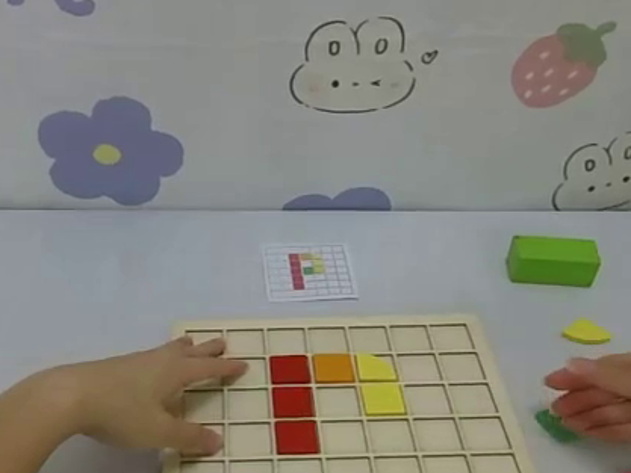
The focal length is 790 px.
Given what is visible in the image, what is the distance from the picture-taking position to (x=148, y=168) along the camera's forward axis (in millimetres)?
654

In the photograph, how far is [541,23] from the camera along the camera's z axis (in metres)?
0.59

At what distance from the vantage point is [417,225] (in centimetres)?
69.6

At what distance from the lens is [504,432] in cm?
51.0

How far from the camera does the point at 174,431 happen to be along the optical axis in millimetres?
440

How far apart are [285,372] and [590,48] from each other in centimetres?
35.6

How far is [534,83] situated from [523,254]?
5.82 inches

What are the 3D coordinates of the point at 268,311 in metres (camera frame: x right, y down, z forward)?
(-0.036, 0.062, 0.587)

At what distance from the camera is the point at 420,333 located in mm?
577

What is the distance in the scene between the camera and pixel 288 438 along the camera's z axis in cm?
49.6

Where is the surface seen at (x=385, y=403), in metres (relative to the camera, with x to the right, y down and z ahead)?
(0.044, 0.120, 0.521)

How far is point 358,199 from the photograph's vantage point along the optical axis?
697 millimetres

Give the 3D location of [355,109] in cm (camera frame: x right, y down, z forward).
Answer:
(3.1, -11.2, 62.8)

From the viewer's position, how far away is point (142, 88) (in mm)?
603

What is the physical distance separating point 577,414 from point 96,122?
1.383ft
